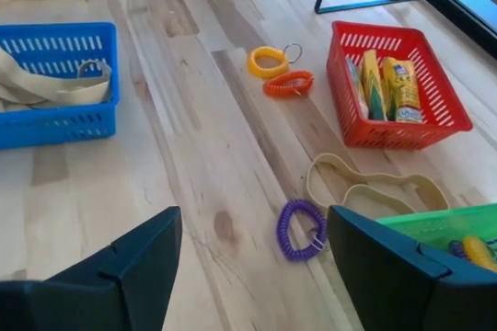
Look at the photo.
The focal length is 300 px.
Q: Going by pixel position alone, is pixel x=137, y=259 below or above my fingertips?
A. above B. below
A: B.
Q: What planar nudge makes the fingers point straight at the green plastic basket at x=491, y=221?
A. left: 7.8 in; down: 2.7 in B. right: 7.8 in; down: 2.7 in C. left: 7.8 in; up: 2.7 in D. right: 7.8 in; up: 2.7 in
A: B.
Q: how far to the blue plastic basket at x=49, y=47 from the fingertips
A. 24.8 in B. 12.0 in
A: B.
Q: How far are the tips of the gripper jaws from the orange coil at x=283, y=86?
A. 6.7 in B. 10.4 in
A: B.
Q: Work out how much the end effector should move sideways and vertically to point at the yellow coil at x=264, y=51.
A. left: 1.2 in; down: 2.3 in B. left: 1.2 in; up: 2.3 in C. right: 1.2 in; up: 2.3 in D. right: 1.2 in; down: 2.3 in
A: C.
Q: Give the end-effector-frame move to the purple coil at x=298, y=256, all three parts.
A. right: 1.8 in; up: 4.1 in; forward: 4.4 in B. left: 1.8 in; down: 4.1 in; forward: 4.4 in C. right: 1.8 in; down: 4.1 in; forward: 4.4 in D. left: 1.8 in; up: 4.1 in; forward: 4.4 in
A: C.
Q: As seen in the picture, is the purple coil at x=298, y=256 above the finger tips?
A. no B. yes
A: A.
